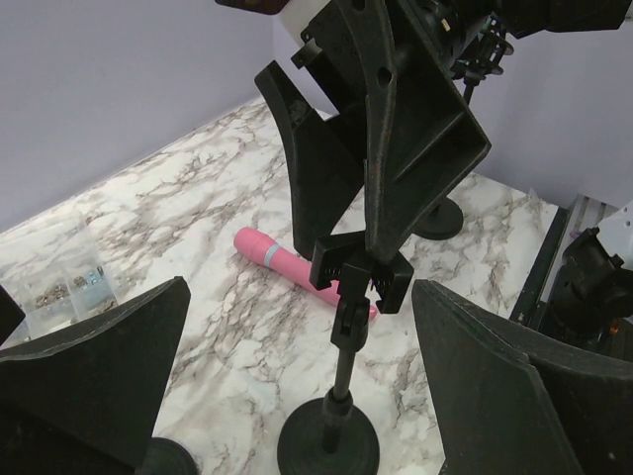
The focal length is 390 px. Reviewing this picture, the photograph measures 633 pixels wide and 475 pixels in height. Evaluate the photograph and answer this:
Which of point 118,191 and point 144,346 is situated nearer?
point 144,346

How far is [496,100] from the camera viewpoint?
2.370 ft

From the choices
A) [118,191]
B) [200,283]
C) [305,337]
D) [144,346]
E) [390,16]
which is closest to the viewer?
[144,346]

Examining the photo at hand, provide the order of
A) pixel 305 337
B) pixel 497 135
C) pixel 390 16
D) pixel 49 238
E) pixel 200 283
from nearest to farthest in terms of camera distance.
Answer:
pixel 390 16 → pixel 305 337 → pixel 200 283 → pixel 49 238 → pixel 497 135

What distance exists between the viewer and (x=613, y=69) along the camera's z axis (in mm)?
600

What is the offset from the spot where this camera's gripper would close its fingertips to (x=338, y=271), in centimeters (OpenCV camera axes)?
(1.7, -0.4, 5.2)

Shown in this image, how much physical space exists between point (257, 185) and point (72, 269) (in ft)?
1.08

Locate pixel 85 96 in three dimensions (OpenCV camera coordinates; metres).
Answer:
(-0.387, -0.241, 0.634)

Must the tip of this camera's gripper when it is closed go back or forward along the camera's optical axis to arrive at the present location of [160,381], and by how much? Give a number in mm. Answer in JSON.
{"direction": "back", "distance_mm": 25}

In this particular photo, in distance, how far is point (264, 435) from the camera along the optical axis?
1.397 ft

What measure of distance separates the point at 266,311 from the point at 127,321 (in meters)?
0.44

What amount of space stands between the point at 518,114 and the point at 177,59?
656 mm

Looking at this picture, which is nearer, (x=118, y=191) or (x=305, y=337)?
(x=305, y=337)

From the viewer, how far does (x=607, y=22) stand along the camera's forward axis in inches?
8.96

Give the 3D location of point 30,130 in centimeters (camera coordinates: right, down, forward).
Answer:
(-44.6, -17.3, 59.1)

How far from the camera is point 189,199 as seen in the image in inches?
27.17

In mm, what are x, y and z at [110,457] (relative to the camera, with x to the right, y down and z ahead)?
(-51, 53, 94)

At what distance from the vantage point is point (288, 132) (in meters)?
0.24

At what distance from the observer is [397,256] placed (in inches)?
7.69

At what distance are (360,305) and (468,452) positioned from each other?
0.12 m

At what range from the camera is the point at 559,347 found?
83 millimetres

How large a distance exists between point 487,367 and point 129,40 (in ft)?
2.52

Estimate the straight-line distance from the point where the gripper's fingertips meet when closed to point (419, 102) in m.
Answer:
0.11

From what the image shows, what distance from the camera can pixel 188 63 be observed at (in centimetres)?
76.8

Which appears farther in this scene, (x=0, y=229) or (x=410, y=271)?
(x=0, y=229)

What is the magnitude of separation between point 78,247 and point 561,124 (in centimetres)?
84.2

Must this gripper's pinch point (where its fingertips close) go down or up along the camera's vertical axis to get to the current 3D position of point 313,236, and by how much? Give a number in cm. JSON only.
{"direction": "up", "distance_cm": 2.3}
